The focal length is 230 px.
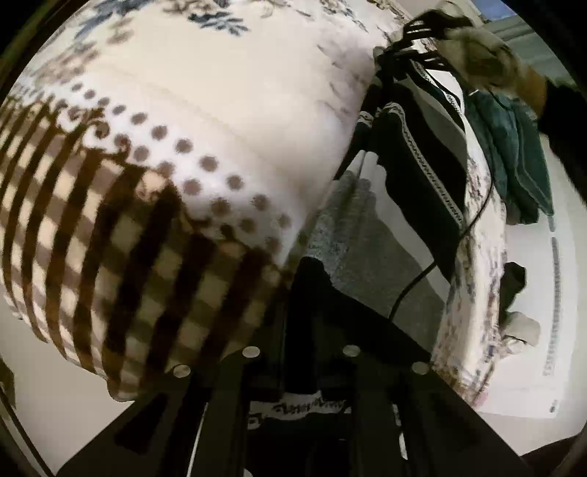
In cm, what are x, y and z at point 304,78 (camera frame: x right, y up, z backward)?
(0.9, 16.4, -17.0)

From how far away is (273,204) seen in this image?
0.474ft

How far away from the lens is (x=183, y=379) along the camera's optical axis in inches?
2.44

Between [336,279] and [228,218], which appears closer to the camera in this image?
[228,218]

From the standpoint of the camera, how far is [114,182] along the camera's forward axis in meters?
0.093

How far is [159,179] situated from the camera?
108mm

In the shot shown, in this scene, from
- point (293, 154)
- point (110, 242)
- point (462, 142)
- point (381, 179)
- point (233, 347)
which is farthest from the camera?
point (462, 142)

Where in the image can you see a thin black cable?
(408, 287)

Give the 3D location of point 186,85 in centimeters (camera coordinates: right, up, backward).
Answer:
(-7.7, 11.6, -11.4)

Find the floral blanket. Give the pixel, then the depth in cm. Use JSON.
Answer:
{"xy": [234, 91], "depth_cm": 13.4}

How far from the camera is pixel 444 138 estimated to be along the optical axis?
24.8 centimetres

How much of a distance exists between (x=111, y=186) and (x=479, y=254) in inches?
24.10

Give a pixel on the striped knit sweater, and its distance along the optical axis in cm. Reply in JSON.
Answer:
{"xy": [371, 257], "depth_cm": 18.1}

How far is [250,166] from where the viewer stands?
138 mm

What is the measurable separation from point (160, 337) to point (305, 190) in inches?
5.29

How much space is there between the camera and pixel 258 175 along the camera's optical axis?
0.141 m

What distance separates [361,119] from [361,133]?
19 mm

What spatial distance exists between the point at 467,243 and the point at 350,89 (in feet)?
1.131

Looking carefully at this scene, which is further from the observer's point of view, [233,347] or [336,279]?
[336,279]

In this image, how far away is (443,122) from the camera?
254 mm
